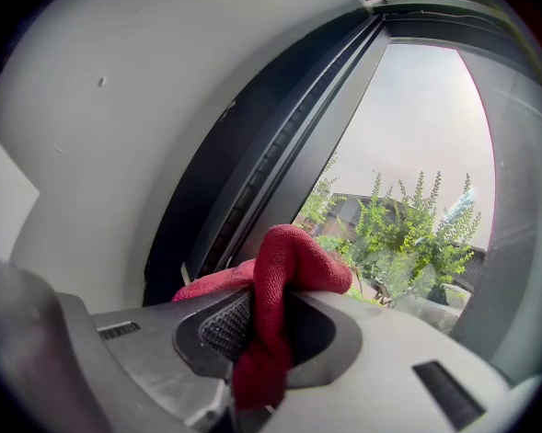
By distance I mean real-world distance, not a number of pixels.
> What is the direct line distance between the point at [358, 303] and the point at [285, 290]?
Close to 4.7 centimeters.
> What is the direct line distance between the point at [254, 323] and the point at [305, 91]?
Close to 19.5 centimeters.
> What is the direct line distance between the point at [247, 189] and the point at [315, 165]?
Close to 9.1 centimeters.
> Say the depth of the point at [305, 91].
It's about 10.1 centimeters away.
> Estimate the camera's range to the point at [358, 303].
Its depth is about 6.0 centimeters.
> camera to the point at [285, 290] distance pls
Estimated at 8.9 centimeters.
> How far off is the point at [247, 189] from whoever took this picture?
It's roughly 11.5 centimeters from the lens.
